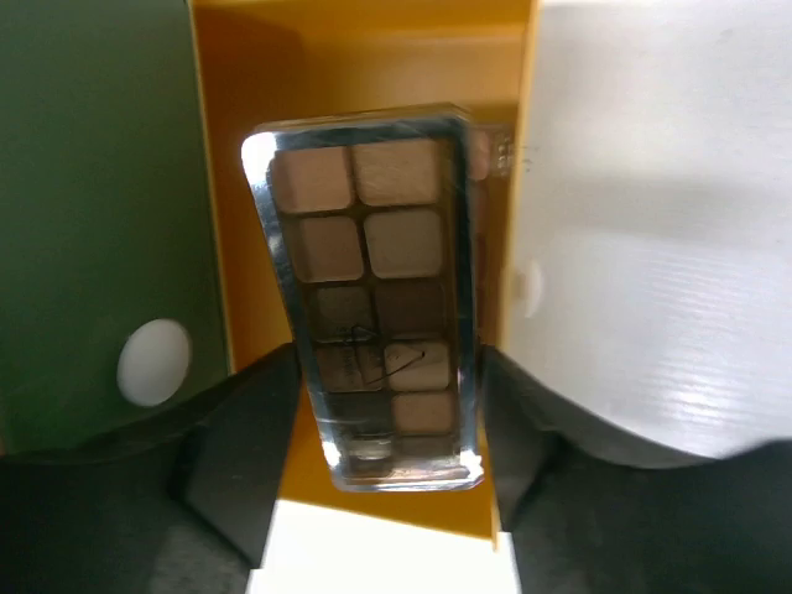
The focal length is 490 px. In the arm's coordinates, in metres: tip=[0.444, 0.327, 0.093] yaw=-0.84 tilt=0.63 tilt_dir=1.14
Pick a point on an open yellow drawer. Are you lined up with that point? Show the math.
Open yellow drawer: at (371, 74)
Where the gripper would land if it went straight down: (387, 355)
Error right in the image ≈ -0.029 m
Error up in the image ≈ 0.089 m
Image right, in the arm's axes = (cos(yaw), sin(yaw)) = (cos(-0.84), sin(-0.84)) = (0.667, -0.745)
Image up, in the arm's axes = (-sin(yaw), cos(yaw)) = (0.745, 0.667)
Move = error right * image right + error up * image up = -0.029 * (0.667, -0.745) + 0.089 * (0.745, 0.667) = (0.047, 0.081) m
Target = tip + move = (0.444, 0.327) + (0.047, 0.081) = (0.491, 0.408) m
Distance to move = sqrt(0.047^2 + 0.081^2) = 0.094 m
Lined up (within 0.02 m)? 0.094 >= 0.02, so no
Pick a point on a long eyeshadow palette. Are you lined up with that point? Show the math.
Long eyeshadow palette: at (371, 309)
Where the gripper would land if it went straight down: (387, 355)
Error right in the image ≈ 0.003 m
Error up in the image ≈ 0.021 m
Image right, in the arm's axes = (cos(yaw), sin(yaw)) = (cos(-0.84), sin(-0.84)) = (0.667, -0.745)
Image up, in the arm's axes = (-sin(yaw), cos(yaw)) = (0.745, 0.667)
Move = error right * image right + error up * image up = 0.003 * (0.667, -0.745) + 0.021 * (0.745, 0.667) = (0.018, 0.012) m
Target = tip + move = (0.444, 0.327) + (0.018, 0.012) = (0.462, 0.339) m
Distance to move = sqrt(0.018^2 + 0.012^2) = 0.022 m
Lined up (within 0.02 m)? 0.022 >= 0.02, so no
